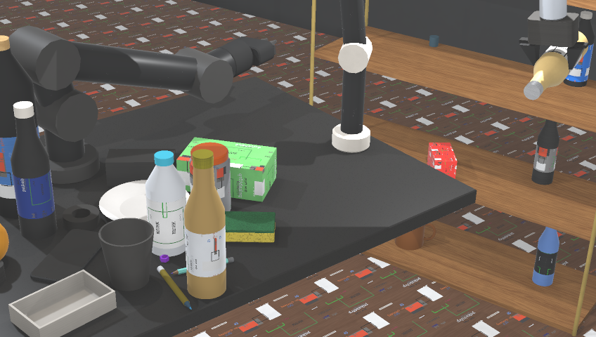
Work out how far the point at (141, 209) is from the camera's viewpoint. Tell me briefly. The camera is 1.64 meters from the point at (141, 209).
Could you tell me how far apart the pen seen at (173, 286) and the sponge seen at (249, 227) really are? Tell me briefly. 0.19 meters or so.
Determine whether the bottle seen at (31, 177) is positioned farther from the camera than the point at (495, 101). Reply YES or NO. NO
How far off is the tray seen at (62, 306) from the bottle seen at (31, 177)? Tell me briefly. Around 0.23 meters, point to point.
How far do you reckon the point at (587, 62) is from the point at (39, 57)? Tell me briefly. About 1.55 meters, straight-line.
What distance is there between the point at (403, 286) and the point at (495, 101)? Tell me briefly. The distance is about 0.65 meters.
